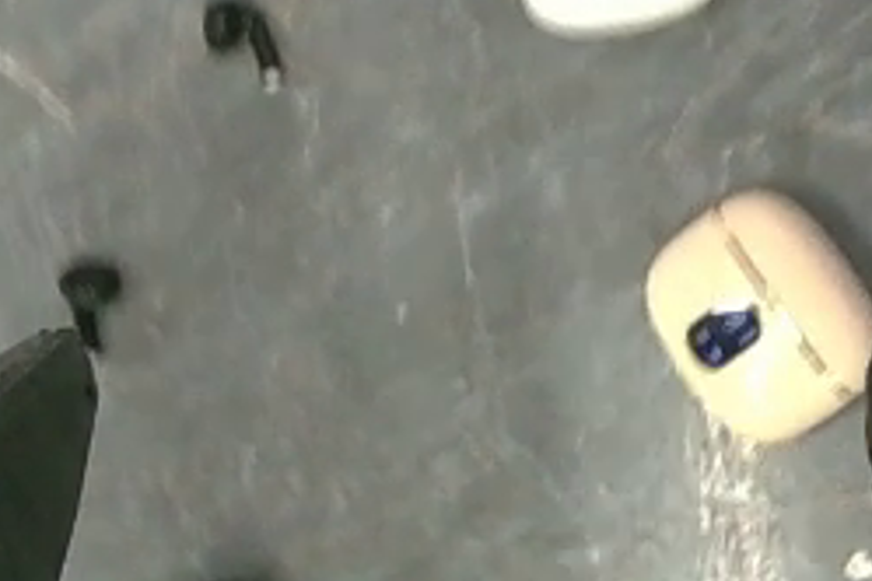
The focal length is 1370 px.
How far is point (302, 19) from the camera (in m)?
0.399
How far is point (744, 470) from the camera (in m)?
0.327
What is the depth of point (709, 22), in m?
0.342
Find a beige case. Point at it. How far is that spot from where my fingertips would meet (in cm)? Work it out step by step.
Where the fingertips would meet: pixel (476, 365), depth ≈ 14.9 cm
Beige case: pixel (754, 250), depth ≈ 30.8 cm
Ahead = object depth − fingertip depth = 30.8 − 14.9 = 15.9 cm
Right of the fingertips ≈ 6.0 cm
Down from the fingertips ≈ -0.4 cm
Straight-line distance = √(ahead² + right² + down²) = √(15.9² + 6.0² + (-0.4)²) = 17.0 cm
